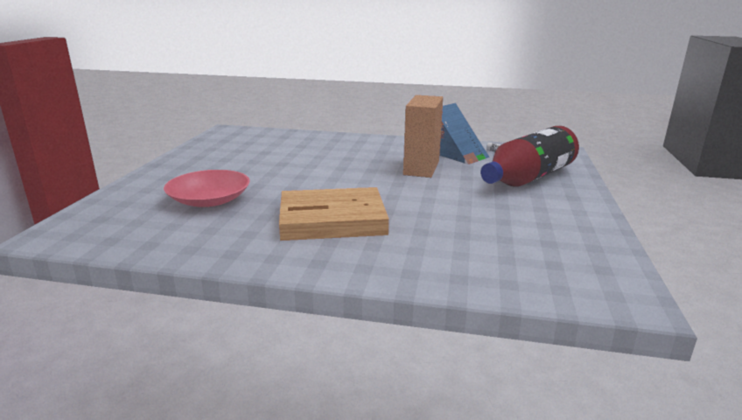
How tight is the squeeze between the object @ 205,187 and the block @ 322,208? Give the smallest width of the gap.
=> ~5.1 cm.
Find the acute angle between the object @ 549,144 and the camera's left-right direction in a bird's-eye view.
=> ~43°.
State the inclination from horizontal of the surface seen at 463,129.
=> ~44°.
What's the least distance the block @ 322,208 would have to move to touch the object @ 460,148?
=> ~22.7 cm.
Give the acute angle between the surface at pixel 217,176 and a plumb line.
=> ~41°.
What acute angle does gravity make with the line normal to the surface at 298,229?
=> ~90°.
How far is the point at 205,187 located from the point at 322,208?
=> ~20.9 cm.
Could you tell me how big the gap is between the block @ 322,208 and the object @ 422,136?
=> ~11.7 cm.
